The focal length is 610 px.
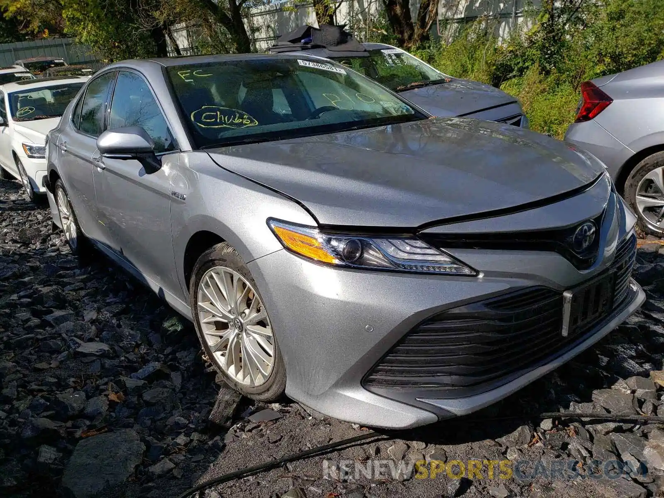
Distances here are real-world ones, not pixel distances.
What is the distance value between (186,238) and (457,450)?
5.34 ft

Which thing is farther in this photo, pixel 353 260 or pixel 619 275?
pixel 619 275

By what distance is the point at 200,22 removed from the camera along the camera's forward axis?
53.0 feet

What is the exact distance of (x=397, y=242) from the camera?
2289mm

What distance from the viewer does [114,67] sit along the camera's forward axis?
14.3ft

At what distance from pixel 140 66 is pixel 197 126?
941 mm

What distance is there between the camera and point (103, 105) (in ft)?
14.4

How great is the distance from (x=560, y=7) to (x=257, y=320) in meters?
10.4

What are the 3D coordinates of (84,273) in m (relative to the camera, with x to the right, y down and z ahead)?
(-2.14, 0.21, 5.27)

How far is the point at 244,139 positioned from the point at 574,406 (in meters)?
2.09

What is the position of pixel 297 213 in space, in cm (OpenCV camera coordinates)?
(-14, -14, 242)

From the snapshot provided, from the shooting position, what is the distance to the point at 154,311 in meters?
4.33

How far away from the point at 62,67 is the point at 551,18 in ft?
52.4

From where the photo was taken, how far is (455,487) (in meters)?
2.38

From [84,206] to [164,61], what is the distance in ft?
4.56

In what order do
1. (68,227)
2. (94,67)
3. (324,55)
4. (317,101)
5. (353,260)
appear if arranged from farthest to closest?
(94,67) → (324,55) → (68,227) → (317,101) → (353,260)

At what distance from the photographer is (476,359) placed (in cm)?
231

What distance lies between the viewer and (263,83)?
147 inches

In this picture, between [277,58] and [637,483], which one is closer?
[637,483]

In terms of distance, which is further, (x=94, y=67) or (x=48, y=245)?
(x=94, y=67)

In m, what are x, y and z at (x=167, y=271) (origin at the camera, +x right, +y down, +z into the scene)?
(-0.92, 0.13, 3.43)

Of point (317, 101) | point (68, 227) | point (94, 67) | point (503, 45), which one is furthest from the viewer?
point (94, 67)

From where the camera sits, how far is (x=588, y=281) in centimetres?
248
